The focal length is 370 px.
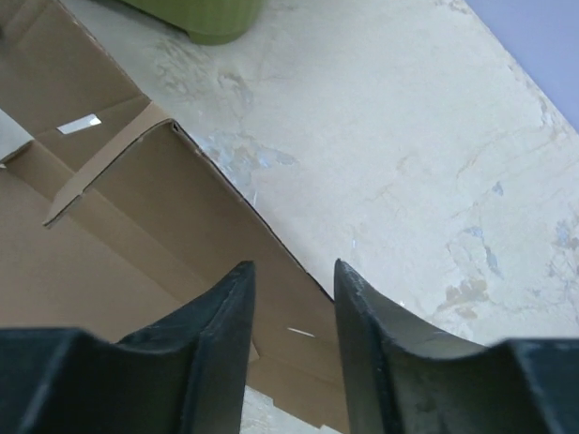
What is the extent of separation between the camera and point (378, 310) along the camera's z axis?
90 mm

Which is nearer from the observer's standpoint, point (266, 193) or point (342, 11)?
point (266, 193)

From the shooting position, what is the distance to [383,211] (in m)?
0.406

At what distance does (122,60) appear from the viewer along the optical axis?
368mm

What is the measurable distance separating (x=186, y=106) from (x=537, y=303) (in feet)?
1.511

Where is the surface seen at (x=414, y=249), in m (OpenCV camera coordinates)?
(0.138, 0.036, 0.406)

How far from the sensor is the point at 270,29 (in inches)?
16.44

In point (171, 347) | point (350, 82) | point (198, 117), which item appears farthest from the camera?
point (350, 82)

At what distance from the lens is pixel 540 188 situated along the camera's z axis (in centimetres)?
47.4

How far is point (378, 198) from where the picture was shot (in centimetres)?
40.8

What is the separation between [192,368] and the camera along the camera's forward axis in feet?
0.205

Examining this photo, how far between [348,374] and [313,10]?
1.450 ft

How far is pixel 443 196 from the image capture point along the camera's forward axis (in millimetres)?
431

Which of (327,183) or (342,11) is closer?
(327,183)

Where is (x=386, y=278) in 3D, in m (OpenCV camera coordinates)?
(0.103, 0.066, 0.390)

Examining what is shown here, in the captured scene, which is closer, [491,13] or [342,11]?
[342,11]

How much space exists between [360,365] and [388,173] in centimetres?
35.5

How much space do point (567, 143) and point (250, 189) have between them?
1.488 feet

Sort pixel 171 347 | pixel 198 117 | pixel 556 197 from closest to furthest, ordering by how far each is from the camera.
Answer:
pixel 171 347 → pixel 198 117 → pixel 556 197

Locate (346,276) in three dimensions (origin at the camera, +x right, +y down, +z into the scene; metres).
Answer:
(0.019, 0.019, 0.120)

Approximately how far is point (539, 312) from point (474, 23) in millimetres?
393

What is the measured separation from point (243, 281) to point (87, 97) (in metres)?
0.089

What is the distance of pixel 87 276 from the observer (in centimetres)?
26.8
